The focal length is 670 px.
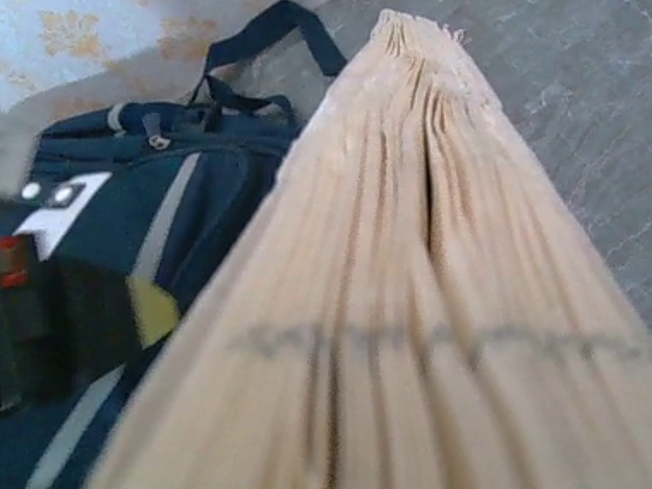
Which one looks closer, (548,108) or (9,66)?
(548,108)

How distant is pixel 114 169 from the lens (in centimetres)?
48.8

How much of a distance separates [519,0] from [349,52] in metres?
0.14

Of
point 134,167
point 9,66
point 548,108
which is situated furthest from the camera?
point 9,66

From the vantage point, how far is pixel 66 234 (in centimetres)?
46.4

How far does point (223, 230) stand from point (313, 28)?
0.24m

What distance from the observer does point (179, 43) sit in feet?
2.03

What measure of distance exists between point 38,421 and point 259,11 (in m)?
0.38

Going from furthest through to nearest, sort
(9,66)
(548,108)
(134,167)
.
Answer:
(9,66)
(134,167)
(548,108)

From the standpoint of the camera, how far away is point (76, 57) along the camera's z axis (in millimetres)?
624

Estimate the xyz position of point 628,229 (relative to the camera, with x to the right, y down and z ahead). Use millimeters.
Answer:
(156, -8, 331)

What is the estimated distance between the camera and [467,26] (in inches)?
18.37

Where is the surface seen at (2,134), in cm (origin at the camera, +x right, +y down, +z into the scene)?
(-14.2, -4.8, 32.0)

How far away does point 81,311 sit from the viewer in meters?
0.30

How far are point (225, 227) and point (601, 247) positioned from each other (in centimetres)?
21.3

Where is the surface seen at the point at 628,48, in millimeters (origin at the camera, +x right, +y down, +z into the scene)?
(177, -115, 379)

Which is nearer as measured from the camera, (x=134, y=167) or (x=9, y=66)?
(x=134, y=167)

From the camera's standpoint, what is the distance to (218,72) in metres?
0.62

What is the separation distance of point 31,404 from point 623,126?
1.048ft

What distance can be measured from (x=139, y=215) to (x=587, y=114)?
0.28m

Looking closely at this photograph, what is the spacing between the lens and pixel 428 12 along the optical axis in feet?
1.63

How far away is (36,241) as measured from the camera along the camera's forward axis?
0.29 meters
